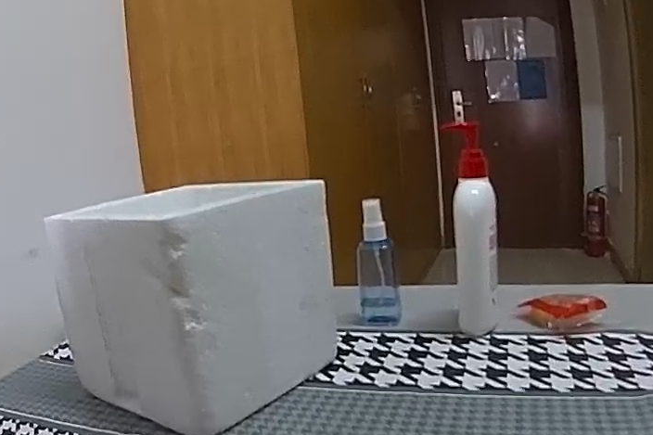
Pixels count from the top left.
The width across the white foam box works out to 9.1 inches.
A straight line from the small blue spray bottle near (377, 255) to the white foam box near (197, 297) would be 9.9 inches long.
